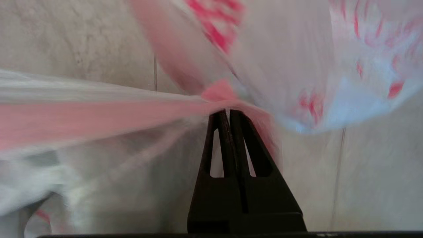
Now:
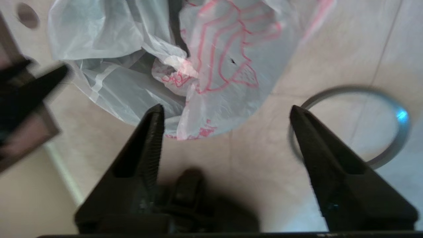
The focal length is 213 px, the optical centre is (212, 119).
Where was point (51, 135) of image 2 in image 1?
out of view
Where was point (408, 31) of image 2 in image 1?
[357, 182]
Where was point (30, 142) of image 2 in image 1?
out of view
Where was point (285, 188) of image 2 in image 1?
out of view
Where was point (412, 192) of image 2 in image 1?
out of view
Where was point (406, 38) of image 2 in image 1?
[357, 188]
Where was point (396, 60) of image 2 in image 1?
[352, 211]
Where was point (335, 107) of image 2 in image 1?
out of view
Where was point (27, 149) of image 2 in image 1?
out of view
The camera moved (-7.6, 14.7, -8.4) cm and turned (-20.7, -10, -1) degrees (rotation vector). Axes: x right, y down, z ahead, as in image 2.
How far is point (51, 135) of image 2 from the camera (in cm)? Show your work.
Same point in image 1: out of view, so can't triangulate
Depth: about 72.2 cm
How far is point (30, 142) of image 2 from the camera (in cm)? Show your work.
Same point in image 1: out of view, so can't triangulate
Depth: about 66.3 cm
